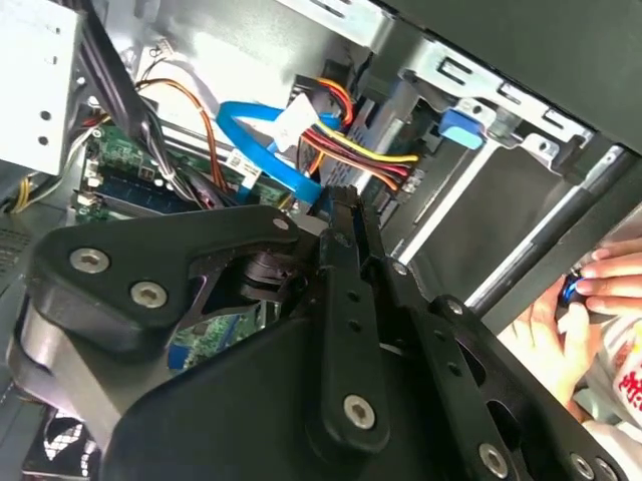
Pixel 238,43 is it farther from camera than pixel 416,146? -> Yes.
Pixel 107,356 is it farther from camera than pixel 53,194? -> No.
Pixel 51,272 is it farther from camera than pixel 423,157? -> No.
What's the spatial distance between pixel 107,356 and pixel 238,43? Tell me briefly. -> Estimated: 259 mm.
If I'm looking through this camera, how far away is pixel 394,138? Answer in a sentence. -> It's about 171 mm away.
